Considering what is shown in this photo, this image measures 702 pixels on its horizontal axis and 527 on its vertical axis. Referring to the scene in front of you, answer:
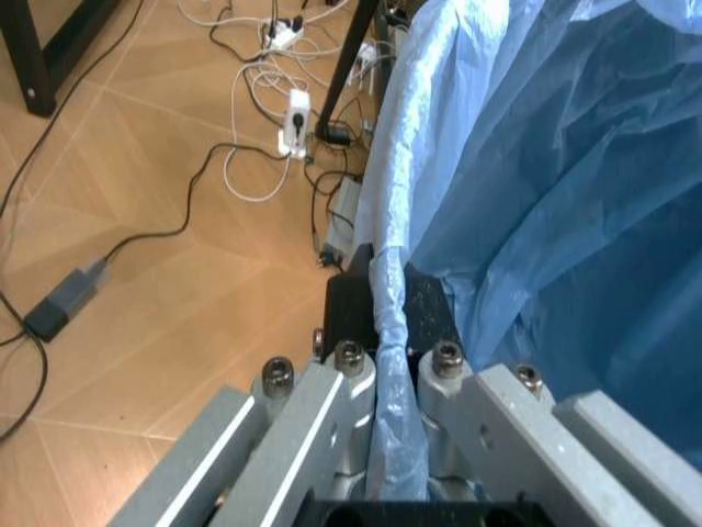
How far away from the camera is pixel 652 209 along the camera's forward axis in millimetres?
176

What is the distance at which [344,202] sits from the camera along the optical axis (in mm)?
1153

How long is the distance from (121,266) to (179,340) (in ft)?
0.69

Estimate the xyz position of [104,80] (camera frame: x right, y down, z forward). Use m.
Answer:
(-0.787, -0.441, 1.115)

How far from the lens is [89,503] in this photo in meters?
0.64

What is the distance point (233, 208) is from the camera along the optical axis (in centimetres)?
105.1

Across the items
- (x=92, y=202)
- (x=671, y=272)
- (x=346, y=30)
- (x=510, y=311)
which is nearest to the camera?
(x=671, y=272)

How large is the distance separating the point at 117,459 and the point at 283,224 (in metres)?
0.61

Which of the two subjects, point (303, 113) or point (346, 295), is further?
point (303, 113)

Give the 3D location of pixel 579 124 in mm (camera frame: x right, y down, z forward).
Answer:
(115, -53, 178)

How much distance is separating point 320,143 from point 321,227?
0.32 meters

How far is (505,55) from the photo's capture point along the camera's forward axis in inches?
6.08

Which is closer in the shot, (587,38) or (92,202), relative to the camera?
(587,38)

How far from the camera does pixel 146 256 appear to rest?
2.935ft

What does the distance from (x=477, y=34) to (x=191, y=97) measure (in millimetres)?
1284

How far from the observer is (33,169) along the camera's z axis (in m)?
0.90

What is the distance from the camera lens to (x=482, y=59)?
5.54 inches

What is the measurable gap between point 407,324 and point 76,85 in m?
1.36

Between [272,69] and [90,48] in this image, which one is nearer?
[90,48]

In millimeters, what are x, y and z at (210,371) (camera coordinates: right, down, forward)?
(-327, 184, 818)

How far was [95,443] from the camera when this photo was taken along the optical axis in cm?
68.6

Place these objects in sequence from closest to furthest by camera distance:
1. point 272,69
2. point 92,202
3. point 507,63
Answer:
1. point 507,63
2. point 92,202
3. point 272,69

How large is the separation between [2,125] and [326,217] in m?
0.89
